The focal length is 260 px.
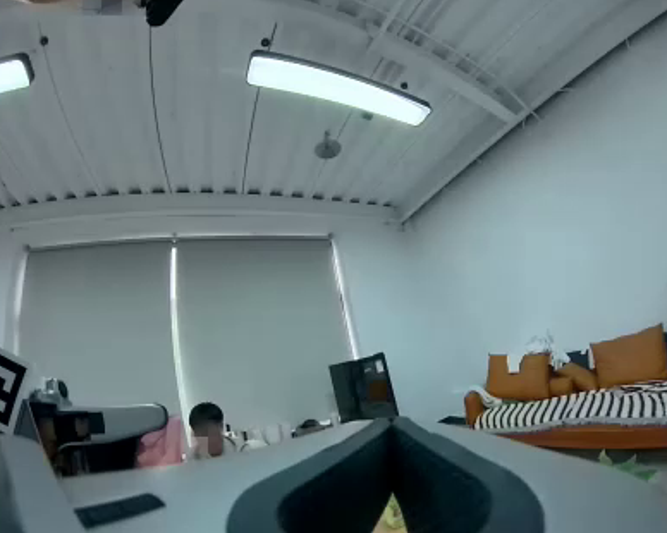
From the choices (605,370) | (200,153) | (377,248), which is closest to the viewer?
(605,370)

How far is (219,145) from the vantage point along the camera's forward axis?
2.082 metres

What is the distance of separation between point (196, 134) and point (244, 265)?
1.321 m

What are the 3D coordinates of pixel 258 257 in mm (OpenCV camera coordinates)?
(-807, -106, 2846)

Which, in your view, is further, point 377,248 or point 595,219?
point 377,248

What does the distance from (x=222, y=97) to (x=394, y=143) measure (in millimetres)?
1497

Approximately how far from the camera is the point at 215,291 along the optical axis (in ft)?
8.417

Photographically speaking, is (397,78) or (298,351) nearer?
(397,78)

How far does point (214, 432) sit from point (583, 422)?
209.6 centimetres

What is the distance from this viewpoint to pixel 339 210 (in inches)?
121.05

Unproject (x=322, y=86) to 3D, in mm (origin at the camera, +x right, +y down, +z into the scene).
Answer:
(-101, -1029, 1376)

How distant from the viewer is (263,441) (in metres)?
2.004

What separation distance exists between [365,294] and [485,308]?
51.55 inches

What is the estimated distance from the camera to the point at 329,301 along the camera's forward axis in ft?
9.490

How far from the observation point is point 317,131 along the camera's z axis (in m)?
2.107

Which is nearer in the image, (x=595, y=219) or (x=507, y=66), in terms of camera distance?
(x=595, y=219)

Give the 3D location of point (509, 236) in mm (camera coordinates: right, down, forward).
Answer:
(1557, -303, 1990)

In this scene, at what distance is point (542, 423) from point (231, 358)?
2.566 m

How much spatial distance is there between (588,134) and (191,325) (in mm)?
3730

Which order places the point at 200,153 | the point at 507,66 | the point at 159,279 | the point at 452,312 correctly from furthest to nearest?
the point at 452,312
the point at 159,279
the point at 200,153
the point at 507,66

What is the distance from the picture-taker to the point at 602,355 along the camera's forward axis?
3.619 ft

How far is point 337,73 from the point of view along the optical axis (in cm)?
130.9

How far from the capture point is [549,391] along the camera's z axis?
4.344ft
